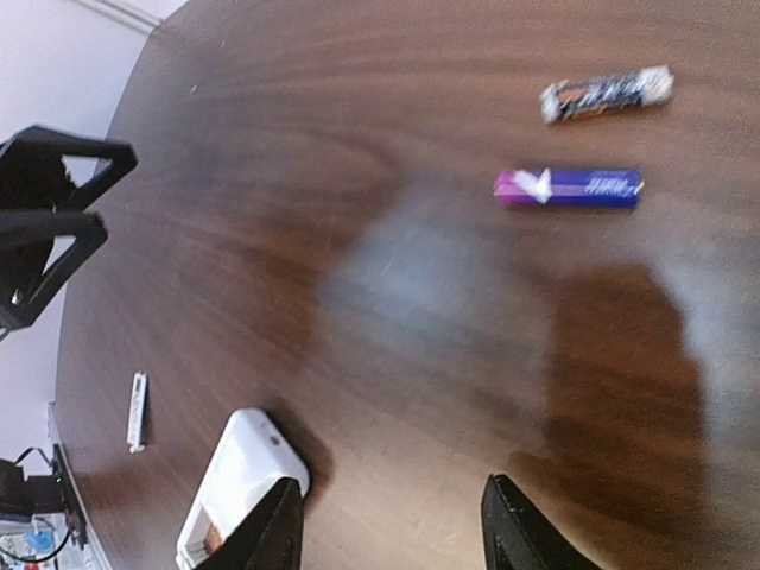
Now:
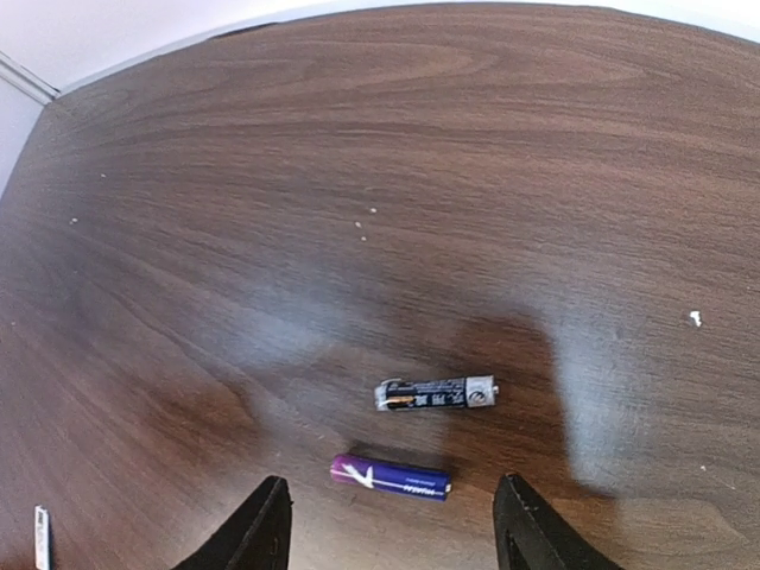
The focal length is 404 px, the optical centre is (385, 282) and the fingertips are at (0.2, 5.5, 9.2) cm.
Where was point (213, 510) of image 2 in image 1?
[341, 295]
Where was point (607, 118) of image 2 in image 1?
out of view
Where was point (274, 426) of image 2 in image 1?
[423, 171]
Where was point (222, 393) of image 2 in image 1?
[360, 157]
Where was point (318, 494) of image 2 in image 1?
[478, 237]
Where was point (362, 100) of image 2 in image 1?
out of view
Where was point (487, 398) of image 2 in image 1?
[664, 88]
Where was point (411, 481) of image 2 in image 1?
[596, 178]
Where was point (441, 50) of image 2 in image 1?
out of view
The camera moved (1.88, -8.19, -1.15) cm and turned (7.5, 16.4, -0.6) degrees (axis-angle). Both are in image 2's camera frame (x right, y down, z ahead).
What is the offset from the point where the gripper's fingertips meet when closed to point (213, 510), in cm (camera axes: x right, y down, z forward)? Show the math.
In image 1: (341, 295)
Lens distortion: too large to triangulate
Depth ≈ 15.7 cm
Right of the camera ≈ -8.1 cm
Down from the camera ≈ 10.7 cm
Offset = (right, down, depth) − fingertips = (-8.1, 10.7, 15.7) − (0.2, 5.5, 9.2) = (-8.3, 5.2, 6.5) cm
Between the fingers? no
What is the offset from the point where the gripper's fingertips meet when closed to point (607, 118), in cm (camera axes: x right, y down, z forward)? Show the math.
In image 1: out of view, so can't triangulate
Depth ≈ 14.6 cm
Right of the camera ≈ 9.6 cm
Down from the camera ≈ -7.1 cm
Offset = (right, down, depth) − fingertips = (9.6, -7.1, 14.6) − (0.2, 5.5, 9.2) = (9.4, -12.6, 5.4) cm
Between the fingers? no
